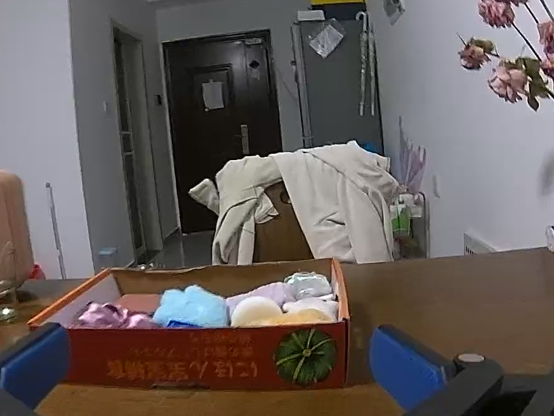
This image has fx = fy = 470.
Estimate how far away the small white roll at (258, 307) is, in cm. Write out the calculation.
Actual span ≈ 5.2 cm
Edges: (231, 317), (275, 302)
Span in pixels = √((275 - 231)² + (317 - 302)²) = 46 px
Depth = focal length · actual span / span in pixels = 470 · 5.2 / 46 = 53.1 cm
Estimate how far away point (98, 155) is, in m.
3.275
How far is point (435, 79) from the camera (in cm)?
176.9
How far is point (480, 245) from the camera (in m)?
1.418
